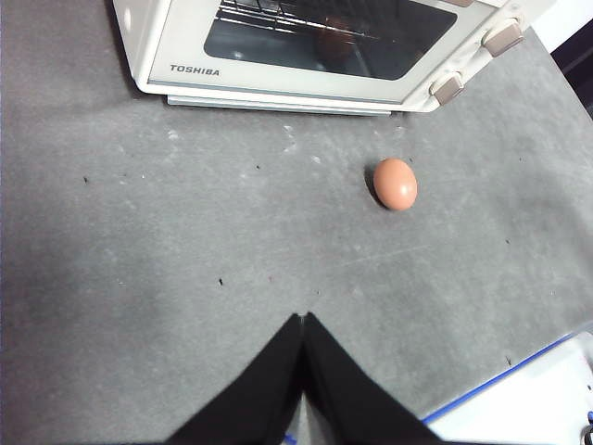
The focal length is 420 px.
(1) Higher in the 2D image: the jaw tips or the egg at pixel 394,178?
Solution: the egg at pixel 394,178
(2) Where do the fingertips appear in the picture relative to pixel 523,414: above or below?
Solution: above
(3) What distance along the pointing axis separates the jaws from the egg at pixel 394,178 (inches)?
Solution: ~12.9in
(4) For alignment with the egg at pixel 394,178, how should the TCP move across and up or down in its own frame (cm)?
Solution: 9.5cm to the right, then 4.0cm down
